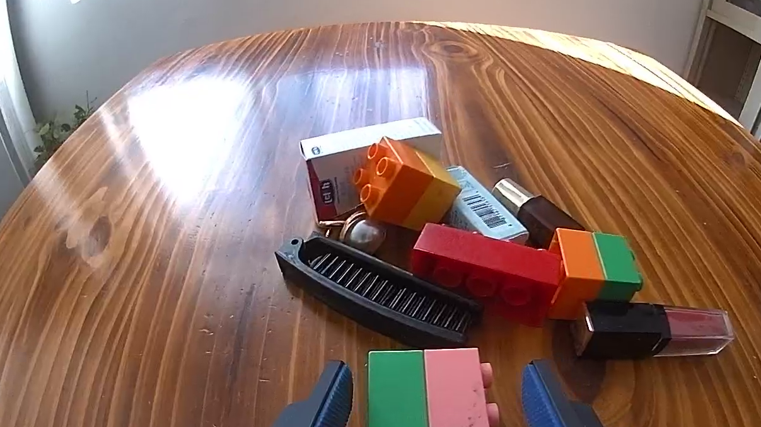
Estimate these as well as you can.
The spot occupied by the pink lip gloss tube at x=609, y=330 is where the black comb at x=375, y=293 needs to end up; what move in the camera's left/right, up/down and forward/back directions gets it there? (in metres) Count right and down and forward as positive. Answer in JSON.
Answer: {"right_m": 0.101, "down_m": 0.016, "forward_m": -0.018}
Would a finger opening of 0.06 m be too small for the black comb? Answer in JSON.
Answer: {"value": false}
